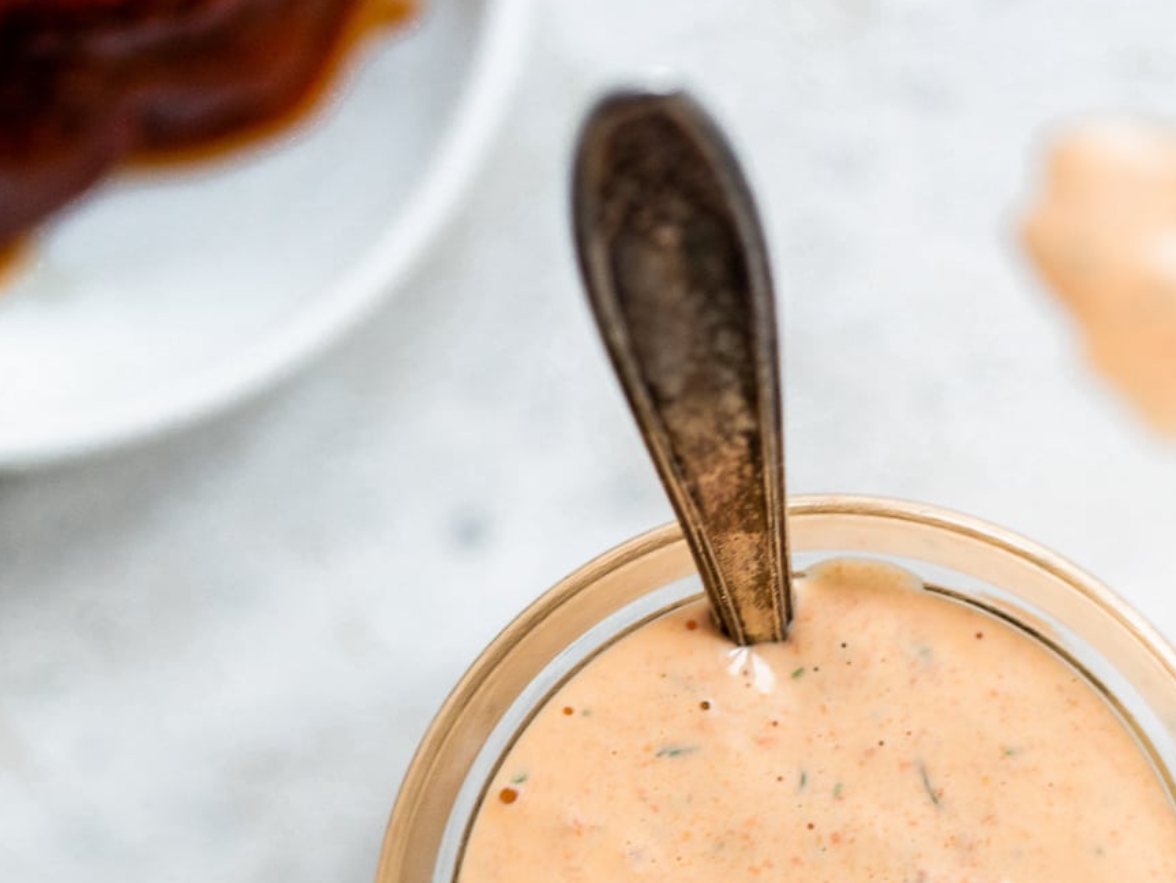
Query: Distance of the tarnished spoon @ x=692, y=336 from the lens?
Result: Maybe 27.0cm.
